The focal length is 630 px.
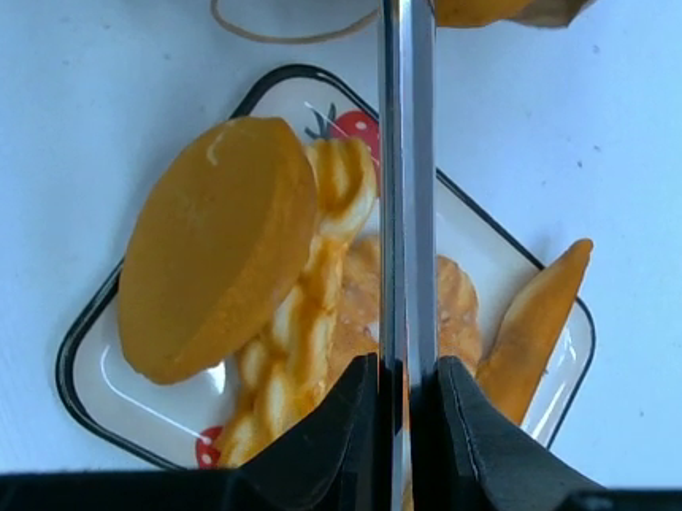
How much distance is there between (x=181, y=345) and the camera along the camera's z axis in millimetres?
325

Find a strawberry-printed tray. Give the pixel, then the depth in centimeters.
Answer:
[94, 386], 37.4 centimeters

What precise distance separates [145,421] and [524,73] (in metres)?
0.391

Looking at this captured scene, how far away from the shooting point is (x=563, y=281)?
0.463 metres

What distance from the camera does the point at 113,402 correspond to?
378 mm

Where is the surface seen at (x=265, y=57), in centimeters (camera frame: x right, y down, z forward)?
(-4.9, -13.0, 42.2)

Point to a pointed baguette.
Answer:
(528, 332)

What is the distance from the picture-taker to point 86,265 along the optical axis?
378mm

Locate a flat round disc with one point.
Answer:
(213,254)

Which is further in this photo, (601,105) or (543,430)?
(601,105)

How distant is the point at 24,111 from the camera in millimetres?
367

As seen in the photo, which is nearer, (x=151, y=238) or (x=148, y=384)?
(x=151, y=238)

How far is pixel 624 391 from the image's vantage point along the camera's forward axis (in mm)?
559

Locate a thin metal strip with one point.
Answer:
(398, 119)

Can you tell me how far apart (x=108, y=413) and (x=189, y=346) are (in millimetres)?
91

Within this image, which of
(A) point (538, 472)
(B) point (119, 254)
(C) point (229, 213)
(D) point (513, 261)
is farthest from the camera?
(D) point (513, 261)

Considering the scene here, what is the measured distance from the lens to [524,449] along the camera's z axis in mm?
84

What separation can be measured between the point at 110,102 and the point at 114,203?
0.195 ft

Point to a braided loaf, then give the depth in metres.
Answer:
[291,341], 0.374 metres

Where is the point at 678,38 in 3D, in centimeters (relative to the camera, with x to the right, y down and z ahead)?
(34.0, -22.0, 59.7)

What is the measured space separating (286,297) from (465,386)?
268mm

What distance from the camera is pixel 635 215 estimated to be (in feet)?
1.861
